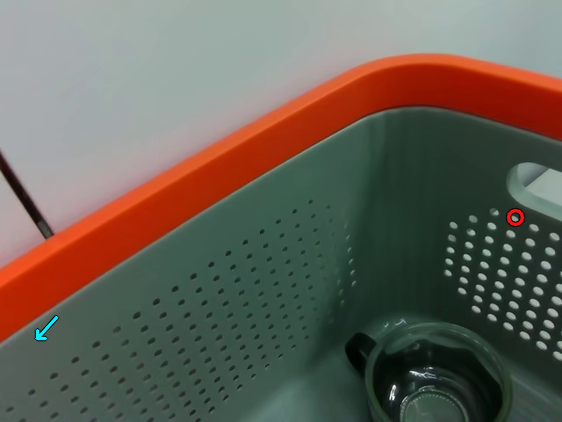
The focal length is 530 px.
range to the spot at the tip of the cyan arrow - 209mm
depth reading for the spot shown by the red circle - 262mm
